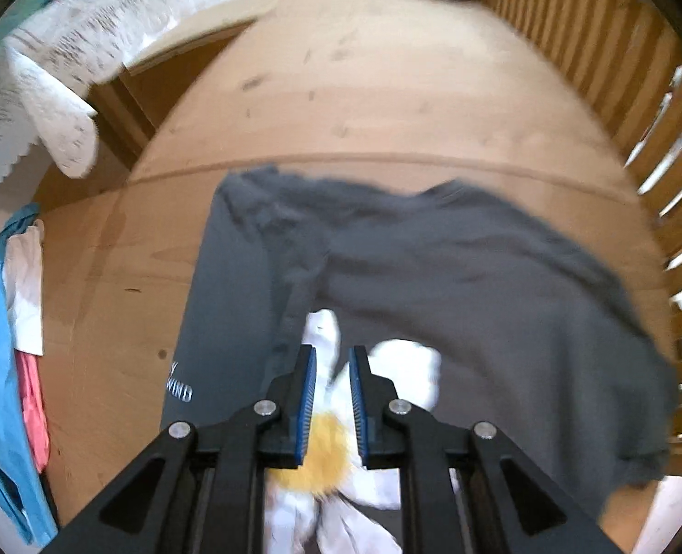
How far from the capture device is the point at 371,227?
0.205m

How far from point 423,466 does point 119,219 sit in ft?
1.224

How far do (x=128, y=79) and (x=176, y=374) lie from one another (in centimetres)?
70.5

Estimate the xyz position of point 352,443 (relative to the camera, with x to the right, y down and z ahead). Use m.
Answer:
(0.008, 0.097, 0.144)

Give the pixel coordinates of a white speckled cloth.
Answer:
(46, 87)

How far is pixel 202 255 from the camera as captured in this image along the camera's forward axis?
203 millimetres

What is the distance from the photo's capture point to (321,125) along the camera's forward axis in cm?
26.3

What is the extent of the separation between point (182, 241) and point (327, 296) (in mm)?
153

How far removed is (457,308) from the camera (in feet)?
0.570

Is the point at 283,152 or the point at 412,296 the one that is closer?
the point at 412,296

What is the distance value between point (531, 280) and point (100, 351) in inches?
15.35

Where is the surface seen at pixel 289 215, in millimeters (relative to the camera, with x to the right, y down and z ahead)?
(-39, -47, 208)

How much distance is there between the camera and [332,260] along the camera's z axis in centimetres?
19.3

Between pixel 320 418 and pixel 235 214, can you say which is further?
pixel 235 214

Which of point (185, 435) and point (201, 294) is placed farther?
point (201, 294)

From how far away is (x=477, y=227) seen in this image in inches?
7.71

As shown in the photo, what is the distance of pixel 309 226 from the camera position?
0.205 meters

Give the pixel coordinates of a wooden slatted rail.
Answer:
[629, 110]

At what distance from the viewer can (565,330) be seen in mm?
153
